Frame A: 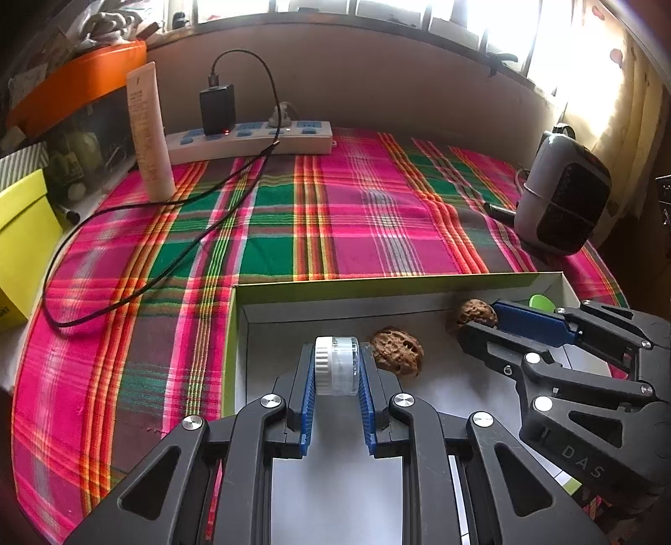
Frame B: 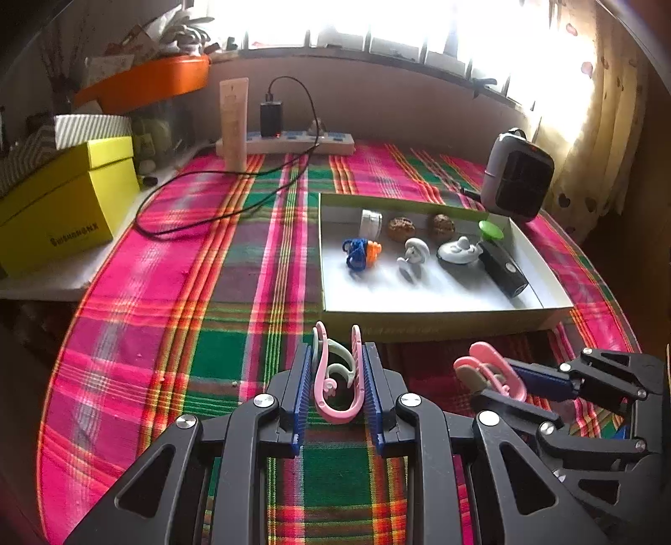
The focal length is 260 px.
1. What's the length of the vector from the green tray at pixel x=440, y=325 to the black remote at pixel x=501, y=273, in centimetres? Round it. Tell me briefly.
About 12 centimetres.
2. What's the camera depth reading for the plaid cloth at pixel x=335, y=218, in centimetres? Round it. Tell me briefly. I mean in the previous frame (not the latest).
21 centimetres, roughly.
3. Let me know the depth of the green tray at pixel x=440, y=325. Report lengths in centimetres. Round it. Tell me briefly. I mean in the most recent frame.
I'd estimate 16 centimetres.
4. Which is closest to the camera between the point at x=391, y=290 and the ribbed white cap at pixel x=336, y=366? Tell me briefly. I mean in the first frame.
Going with the ribbed white cap at pixel x=336, y=366.
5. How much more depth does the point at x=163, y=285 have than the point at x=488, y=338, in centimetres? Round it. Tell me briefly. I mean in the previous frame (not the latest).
The gap is 4 centimetres.
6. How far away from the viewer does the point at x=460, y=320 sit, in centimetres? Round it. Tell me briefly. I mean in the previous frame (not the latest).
13 centimetres, roughly.
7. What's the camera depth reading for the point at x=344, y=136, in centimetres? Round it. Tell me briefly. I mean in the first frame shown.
Its depth is about 35 centimetres.
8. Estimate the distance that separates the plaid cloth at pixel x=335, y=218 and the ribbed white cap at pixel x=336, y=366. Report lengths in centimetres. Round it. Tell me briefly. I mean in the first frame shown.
It comes to 14 centimetres.
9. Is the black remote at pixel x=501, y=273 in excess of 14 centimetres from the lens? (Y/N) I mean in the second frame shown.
Y
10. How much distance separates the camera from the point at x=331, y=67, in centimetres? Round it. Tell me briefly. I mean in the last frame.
Around 42 centimetres.
